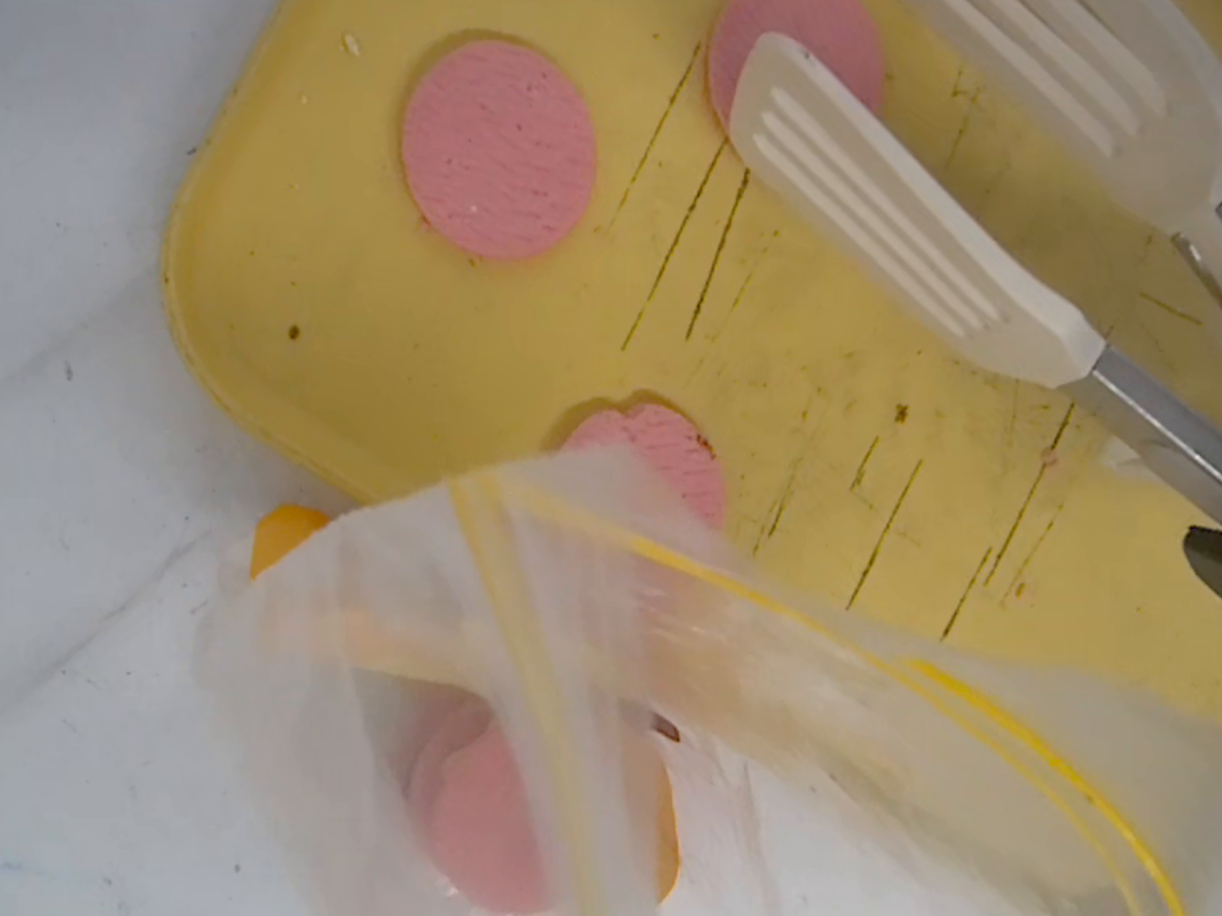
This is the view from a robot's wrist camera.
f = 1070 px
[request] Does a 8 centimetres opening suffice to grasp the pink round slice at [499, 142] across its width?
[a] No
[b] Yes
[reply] b
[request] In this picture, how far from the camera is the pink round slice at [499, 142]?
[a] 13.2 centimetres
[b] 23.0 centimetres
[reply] b
